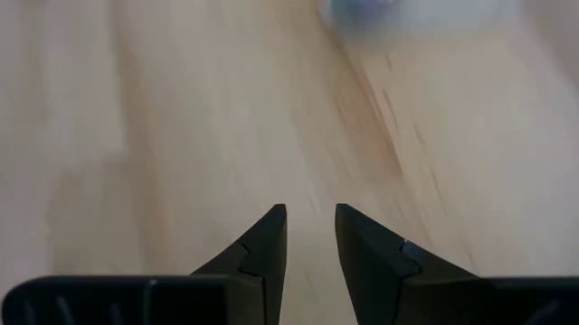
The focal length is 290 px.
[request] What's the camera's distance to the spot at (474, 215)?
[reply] It's roughly 14.9 centimetres from the lens.
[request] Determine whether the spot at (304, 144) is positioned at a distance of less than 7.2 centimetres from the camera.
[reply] nope
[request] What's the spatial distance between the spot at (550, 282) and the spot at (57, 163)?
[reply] About 21.0 centimetres, straight-line.
